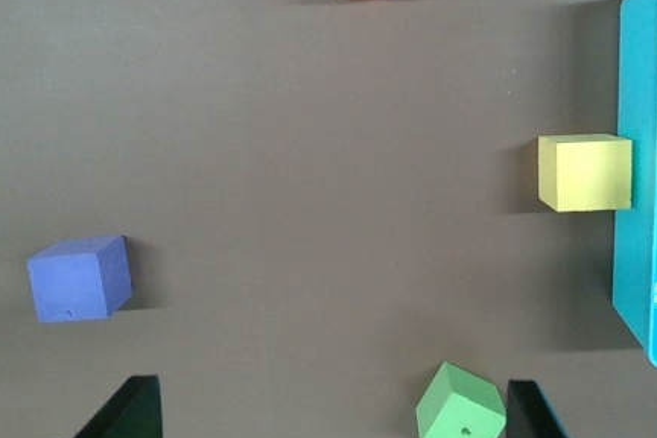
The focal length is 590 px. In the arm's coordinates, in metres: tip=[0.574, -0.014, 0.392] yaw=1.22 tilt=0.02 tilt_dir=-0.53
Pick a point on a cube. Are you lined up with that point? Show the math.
Cube: at (584, 169)
Going straight down, the gripper lands at: (363, 184)
Offset right in the image ~ 0.187 m
Offset up in the image ~ 0.018 m
Image right, in the arm's axes = (cos(yaw), sin(yaw)) = (cos(1.22), sin(1.22)) = (0.344, 0.939)
Image up, in the arm's axes = (-sin(yaw), cos(yaw)) = (-0.939, 0.344)
Move = offset right * image right + offset up * image up = 0.187 * (0.344, 0.939) + 0.018 * (-0.939, 0.344) = (0.047, 0.182) m
New position = tip + move = (0.574, -0.014) + (0.047, 0.182) = (0.621, 0.168) m
Length of the move = sqrt(0.047**2 + 0.182**2) = 0.188 m
Lined up (within 0.02 m)? 0.188 >= 0.02, so no
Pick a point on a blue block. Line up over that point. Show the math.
Blue block: at (78, 276)
Going straight down, the gripper lands at: (363, 184)
Offset right in the image ~ -0.248 m
Offset up in the image ~ -0.068 m
Image right, in the arm's axes = (cos(yaw), sin(yaw)) = (cos(1.22), sin(1.22)) = (0.344, 0.939)
Image up, in the arm's axes = (-sin(yaw), cos(yaw)) = (-0.939, 0.344)
Move = offset right * image right + offset up * image up = -0.248 * (0.344, 0.939) + (-0.068) * (-0.939, 0.344) = (-0.021, -0.256) m
New position = tip + move = (0.574, -0.014) + (-0.021, -0.256) = (0.553, -0.270) m
Length of the move = sqrt((-0.021)**2 + (-0.256)**2) = 0.257 m
Lined up before moving (within 0.02 m)? 0.257 >= 0.02, so no
